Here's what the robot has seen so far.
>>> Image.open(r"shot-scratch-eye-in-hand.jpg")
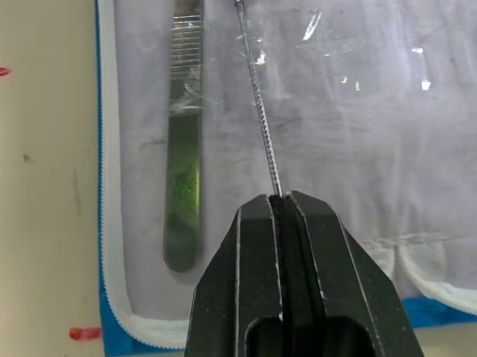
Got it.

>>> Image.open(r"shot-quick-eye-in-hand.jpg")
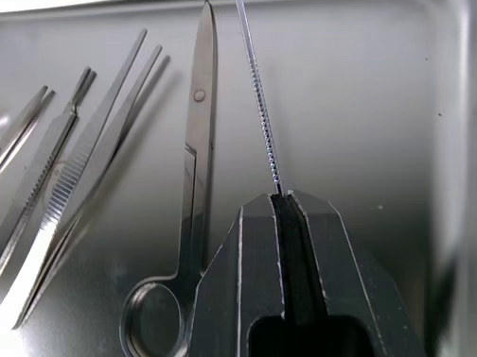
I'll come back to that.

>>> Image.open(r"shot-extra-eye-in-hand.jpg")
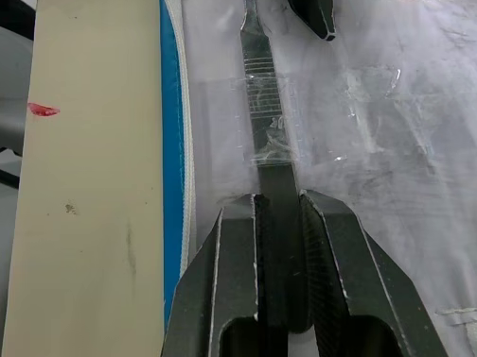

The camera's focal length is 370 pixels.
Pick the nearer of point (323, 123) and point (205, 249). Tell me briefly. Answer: Point (205, 249) is closest.
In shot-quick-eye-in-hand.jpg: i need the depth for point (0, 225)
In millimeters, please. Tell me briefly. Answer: 133 mm.
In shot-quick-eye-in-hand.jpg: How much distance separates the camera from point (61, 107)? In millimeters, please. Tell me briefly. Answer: I'd estimate 149 mm.
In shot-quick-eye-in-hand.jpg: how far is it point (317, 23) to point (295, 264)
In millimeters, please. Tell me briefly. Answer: Looks like 93 mm.
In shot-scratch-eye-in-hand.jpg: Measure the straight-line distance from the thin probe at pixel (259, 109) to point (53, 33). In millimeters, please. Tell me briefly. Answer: ~78 mm
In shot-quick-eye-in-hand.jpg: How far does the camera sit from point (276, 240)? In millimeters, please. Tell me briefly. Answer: 70 mm, roughly.
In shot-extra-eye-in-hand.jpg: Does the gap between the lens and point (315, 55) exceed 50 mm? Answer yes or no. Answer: yes
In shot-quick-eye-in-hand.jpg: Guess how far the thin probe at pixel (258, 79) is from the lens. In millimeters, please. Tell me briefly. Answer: 124 mm, roughly.
